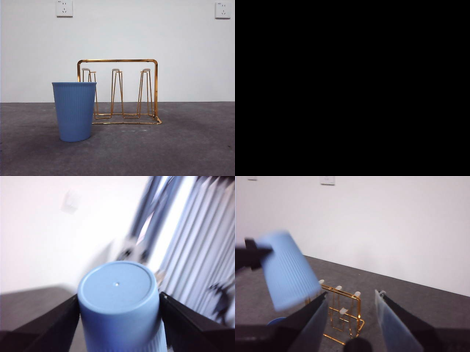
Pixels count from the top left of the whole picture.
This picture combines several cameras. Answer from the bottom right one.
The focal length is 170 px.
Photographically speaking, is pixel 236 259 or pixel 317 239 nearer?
pixel 236 259

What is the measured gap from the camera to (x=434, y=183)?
0.670 meters

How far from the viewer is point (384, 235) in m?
0.851

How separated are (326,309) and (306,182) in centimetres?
92.7

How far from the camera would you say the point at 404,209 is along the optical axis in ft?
2.491

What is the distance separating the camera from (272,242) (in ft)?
0.854

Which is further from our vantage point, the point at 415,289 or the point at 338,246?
the point at 338,246

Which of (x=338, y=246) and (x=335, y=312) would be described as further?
(x=338, y=246)

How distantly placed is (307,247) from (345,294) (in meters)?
0.644

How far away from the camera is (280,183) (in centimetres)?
94.4

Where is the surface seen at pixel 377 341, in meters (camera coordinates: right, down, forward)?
(0.076, 0.278, 0.591)

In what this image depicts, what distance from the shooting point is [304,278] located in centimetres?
24.2

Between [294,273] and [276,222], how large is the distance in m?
0.990

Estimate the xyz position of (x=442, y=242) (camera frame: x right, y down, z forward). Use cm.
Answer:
(39.7, -9.6, 75.8)

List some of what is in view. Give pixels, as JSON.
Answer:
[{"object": "rack", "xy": [341, 309]}]

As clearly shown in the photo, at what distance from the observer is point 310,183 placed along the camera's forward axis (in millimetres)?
874

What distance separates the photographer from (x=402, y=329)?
8.4 cm

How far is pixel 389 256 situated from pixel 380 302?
0.802 meters
